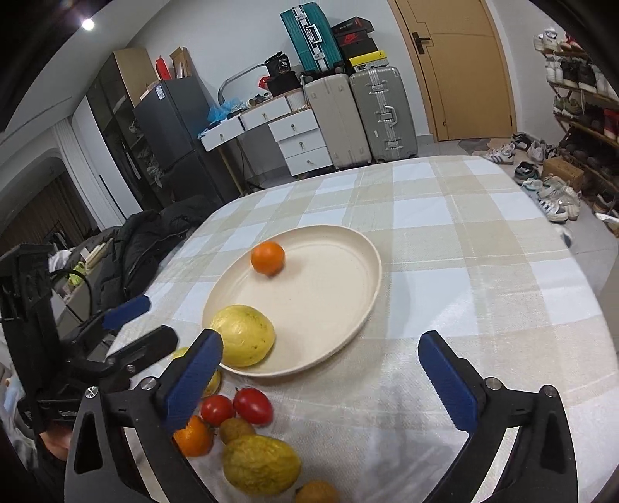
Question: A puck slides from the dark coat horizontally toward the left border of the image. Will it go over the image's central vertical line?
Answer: no

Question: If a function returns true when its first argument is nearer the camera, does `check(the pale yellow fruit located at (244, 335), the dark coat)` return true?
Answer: yes

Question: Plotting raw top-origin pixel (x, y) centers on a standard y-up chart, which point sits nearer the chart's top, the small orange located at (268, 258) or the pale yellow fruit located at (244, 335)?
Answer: the pale yellow fruit

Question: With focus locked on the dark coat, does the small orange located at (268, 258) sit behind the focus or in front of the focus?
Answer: in front of the focus

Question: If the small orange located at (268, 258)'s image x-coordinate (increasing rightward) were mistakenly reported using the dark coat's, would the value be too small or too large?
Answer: too small

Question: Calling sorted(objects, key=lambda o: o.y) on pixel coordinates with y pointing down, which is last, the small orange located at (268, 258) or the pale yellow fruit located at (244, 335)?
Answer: the pale yellow fruit

